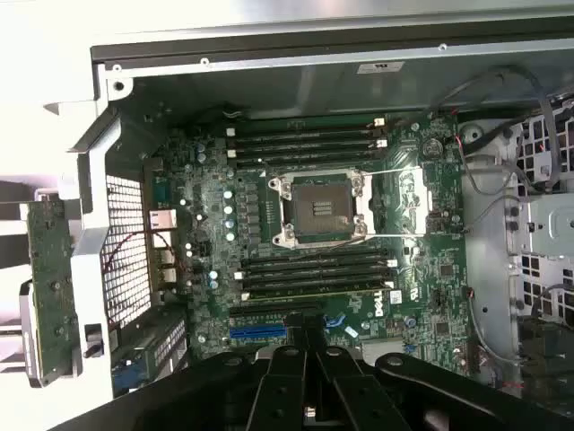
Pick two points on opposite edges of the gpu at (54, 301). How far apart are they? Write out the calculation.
Actual size: about 16.0 cm
Edge pixels: (46, 200), (60, 375)
Apparent size = sqrt((60 - 46)^2 + (375 - 200)^2) = 176 px
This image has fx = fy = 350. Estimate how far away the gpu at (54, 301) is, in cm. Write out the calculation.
Distance = focal length * actual size / apparent size = 350 * 16.0 / 176 = 31.8 cm
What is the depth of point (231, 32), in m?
0.199
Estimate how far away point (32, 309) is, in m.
0.287
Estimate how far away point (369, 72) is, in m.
0.249
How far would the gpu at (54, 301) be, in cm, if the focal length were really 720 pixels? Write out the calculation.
Distance = focal length * actual size / apparent size = 720 * 16.0 / 176 = 65.5 cm
